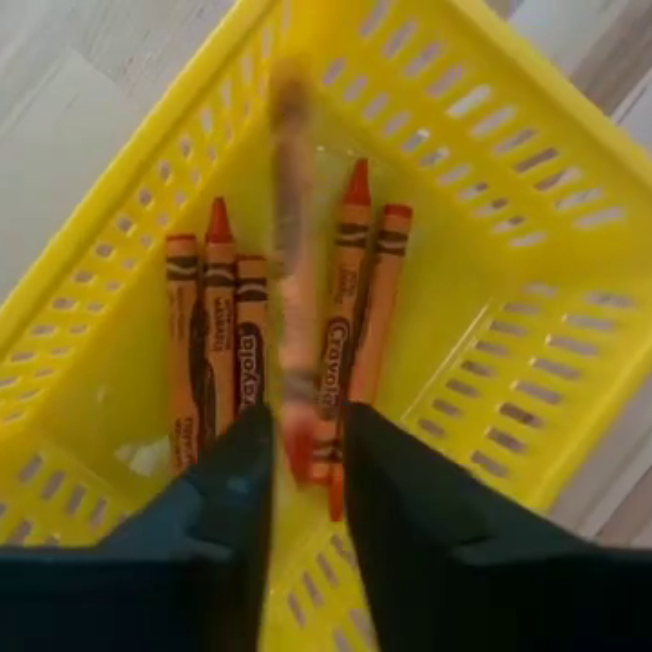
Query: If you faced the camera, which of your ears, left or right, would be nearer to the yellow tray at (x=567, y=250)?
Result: Left
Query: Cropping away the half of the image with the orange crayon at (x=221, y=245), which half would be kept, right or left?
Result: Right
